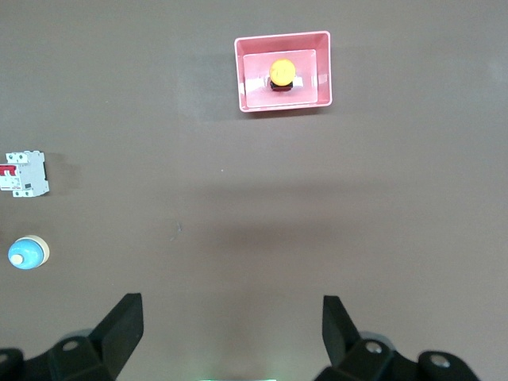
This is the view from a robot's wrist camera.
What's the grasp width for the yellow button at pixel (x=282, y=71)? In m, please. A rough figure will do. Answer: Approximately 0.04 meters.
The yellow button at pixel (x=282, y=71) or the pink tray: which one is nearer the camera? Answer: Closer: the yellow button
What's the distance to the red button at pixel (x=4, y=168) from the camera position? In m, please. A rough figure will do. Answer: About 0.50 meters from the camera.
